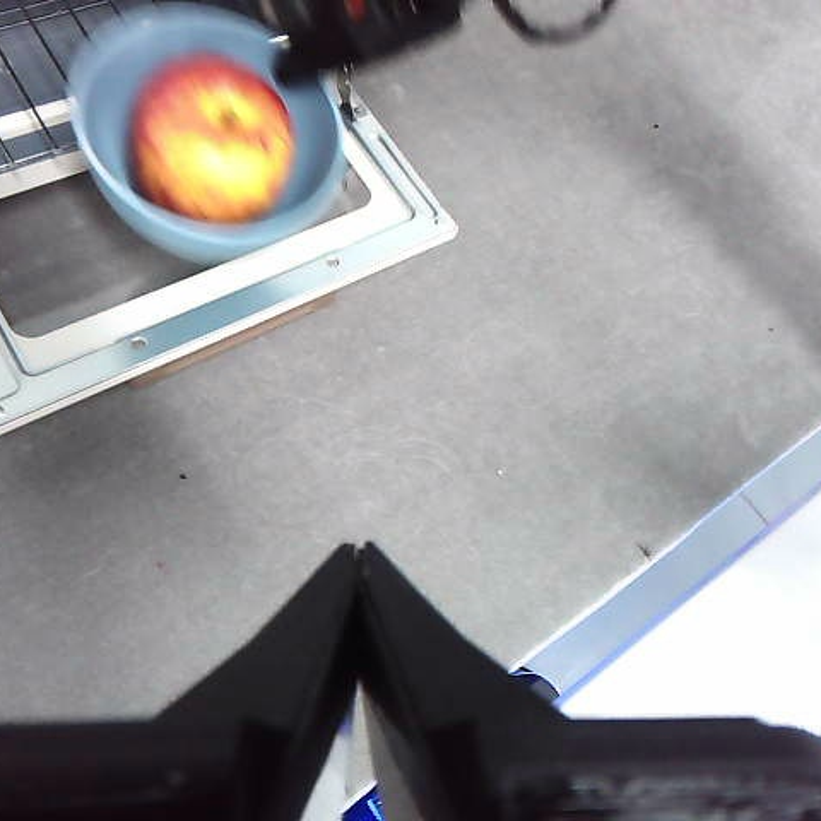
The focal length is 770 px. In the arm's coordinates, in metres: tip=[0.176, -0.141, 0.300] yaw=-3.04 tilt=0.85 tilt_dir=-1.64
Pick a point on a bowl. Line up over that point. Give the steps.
Bowl: pixel (106, 129)
Spot straight below the gripper: (249, 741)
Error right in the picture ≈ -0.096 m
Error up in the picture ≈ 0.285 m
Picture right, in the arm's axes = (cos(yaw), sin(yaw)) = (cos(-3.04), sin(-3.04)) = (-0.995, -0.101)
Picture up, in the arm's axes = (-sin(yaw), cos(yaw)) = (0.101, -0.995)
Move = error right * picture right + error up * picture up = -0.096 * (-0.995, -0.101) + 0.285 * (0.101, -0.995) = (0.124, -0.274) m
New position = tip + move = (0.176, -0.141) + (0.124, -0.274) = (0.300, -0.415) m
Length of the move = sqrt(0.124^2 + (-0.274)^2) = 0.301 m
Lined up before moving (within 0.02 m)? 0.301 >= 0.02, so no
